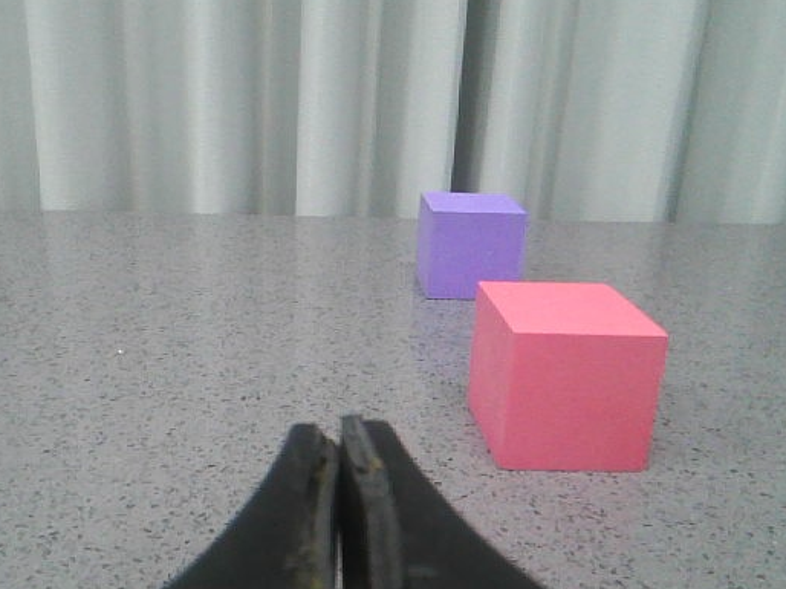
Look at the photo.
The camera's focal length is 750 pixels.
For the pinkish-red cube at (568,358) to be centred across the width of the image, it must move to the left.
Toward the pinkish-red cube at (568,358), the purple cube at (473,234) must move in the image in this vertical direction: down.
toward the purple cube at (473,234), the camera-relative depth direction for the pinkish-red cube at (568,358): farther
